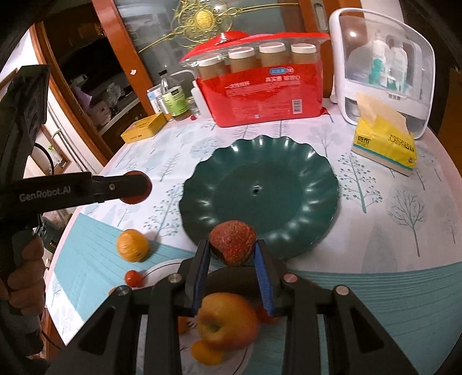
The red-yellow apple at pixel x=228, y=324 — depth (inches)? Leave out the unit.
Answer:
4.8
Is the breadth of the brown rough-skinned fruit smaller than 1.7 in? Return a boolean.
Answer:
True
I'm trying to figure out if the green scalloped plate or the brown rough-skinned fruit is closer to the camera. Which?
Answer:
brown rough-skinned fruit
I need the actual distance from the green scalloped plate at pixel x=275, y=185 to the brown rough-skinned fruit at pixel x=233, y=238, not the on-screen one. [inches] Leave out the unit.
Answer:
6.9
